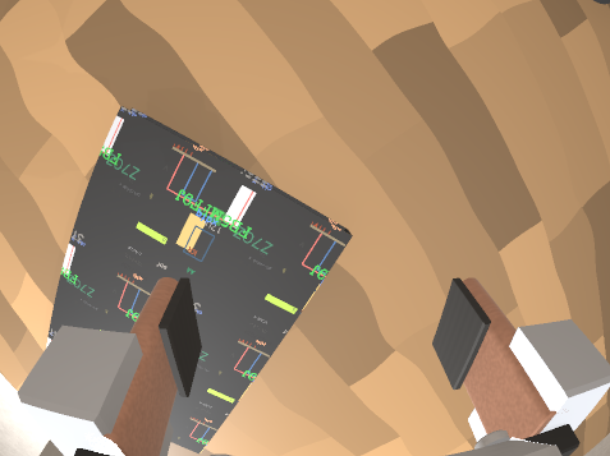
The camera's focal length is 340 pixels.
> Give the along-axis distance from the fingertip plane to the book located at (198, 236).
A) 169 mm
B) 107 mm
B
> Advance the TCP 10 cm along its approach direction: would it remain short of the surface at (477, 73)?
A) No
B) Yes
B
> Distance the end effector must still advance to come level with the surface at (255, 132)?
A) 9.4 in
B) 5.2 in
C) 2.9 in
B
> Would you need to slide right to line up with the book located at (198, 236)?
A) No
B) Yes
A
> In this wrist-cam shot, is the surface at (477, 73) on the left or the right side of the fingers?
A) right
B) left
A
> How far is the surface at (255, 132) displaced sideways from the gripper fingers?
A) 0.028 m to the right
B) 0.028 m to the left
B
